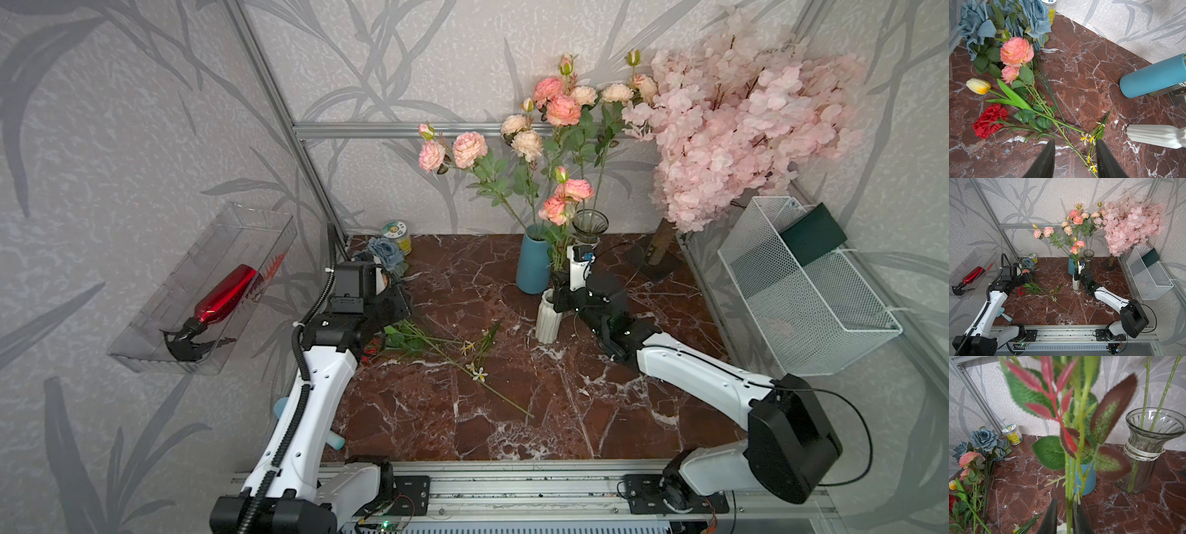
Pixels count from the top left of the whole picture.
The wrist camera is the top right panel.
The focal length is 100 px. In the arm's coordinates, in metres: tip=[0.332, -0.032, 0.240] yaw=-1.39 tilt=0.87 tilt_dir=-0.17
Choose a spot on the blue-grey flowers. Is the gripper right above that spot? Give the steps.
Blue-grey flowers: pixel (1032, 16)
Where the gripper would land: (1046, 131)
Error right in the picture ≈ -0.067 m
Error up in the picture ≈ 0.227 m
Picture right, in the arm's axes = (cos(yaw), sin(yaw)) = (cos(-1.39), sin(-1.39)) = (0.180, -0.984)
Picture up, in the arm's axes = (-sin(yaw), cos(yaw)) = (0.984, 0.180)
Move = error right * picture right + error up * picture up = -0.067 * (0.180, -0.984) + 0.227 * (0.984, 0.180) = (0.211, 0.107) m
New position = tip + move = (0.332, -0.032) + (0.211, 0.107) = (0.543, 0.075) m
Distance to move = sqrt(0.211^2 + 0.107^2) = 0.237 m
Lined up (within 0.02 m)? 0.237 >= 0.02, so no
